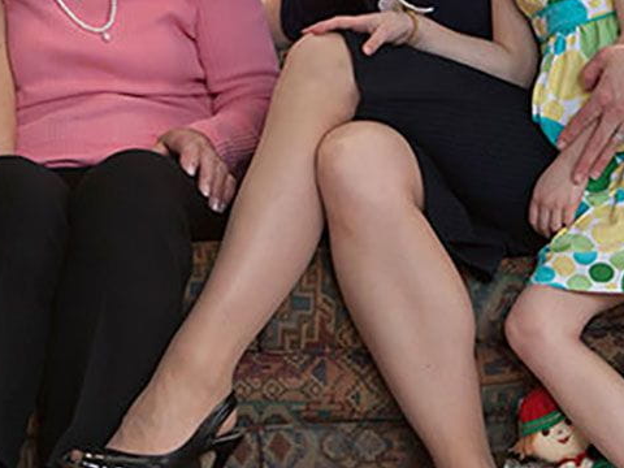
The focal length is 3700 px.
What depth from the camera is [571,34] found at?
4.12 m

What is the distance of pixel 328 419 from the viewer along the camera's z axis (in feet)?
13.6

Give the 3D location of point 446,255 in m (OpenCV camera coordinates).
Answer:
(0.15, 0.02, 4.05)

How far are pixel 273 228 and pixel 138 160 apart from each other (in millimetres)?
239

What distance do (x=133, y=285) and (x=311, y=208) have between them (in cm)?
22

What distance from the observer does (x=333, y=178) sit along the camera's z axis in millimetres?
3990

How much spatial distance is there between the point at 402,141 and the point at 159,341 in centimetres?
36

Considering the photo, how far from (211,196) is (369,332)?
31 cm

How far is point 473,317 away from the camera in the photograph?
4076mm

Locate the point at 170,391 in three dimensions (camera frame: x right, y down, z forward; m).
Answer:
(-0.15, 0.17, 3.93)

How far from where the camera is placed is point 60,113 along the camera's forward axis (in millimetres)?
4539

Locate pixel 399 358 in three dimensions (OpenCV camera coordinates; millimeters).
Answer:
(95, 134, 4012)

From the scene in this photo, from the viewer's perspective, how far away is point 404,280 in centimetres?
400

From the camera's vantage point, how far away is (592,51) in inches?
162

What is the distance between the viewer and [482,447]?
4.04m

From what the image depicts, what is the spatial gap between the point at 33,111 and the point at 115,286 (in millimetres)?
675

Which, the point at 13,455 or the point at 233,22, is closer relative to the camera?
the point at 13,455

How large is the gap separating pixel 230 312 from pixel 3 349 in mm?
250

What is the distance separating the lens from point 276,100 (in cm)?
417
